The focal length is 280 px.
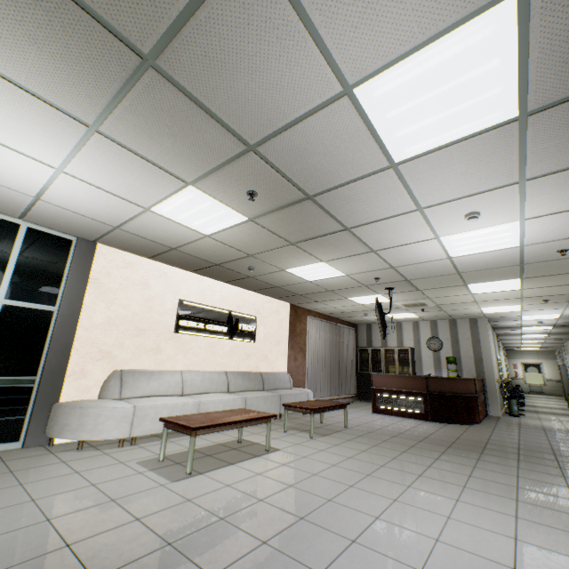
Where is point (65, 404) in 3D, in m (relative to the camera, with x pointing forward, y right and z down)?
(4.28, -3.29, 1.80)

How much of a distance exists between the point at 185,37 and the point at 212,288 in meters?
5.65

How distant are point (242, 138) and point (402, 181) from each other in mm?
1761

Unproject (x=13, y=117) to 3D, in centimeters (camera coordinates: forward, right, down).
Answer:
(249, -237, -146)

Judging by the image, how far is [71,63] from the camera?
78.7 inches

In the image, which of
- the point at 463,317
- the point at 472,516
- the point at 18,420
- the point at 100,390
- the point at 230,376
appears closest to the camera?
the point at 472,516

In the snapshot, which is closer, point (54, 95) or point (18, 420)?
point (54, 95)

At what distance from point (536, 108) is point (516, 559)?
3408mm

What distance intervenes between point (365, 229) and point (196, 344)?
4526mm

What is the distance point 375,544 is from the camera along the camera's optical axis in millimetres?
2230

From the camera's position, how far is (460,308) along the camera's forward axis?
896 cm

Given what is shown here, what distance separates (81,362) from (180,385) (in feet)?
5.89

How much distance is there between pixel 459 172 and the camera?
2.90 metres

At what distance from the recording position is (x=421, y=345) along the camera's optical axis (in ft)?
37.4

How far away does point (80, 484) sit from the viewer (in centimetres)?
301

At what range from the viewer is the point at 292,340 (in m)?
9.29

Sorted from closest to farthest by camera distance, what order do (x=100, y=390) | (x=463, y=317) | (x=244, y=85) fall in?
1. (x=244, y=85)
2. (x=100, y=390)
3. (x=463, y=317)

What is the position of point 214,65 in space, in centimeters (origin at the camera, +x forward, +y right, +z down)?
(197, -48, -152)

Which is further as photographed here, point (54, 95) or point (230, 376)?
point (230, 376)

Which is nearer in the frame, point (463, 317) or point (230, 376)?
point (230, 376)

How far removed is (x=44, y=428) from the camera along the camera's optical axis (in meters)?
4.27

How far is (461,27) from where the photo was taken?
5.53 feet

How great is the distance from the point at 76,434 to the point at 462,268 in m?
7.08
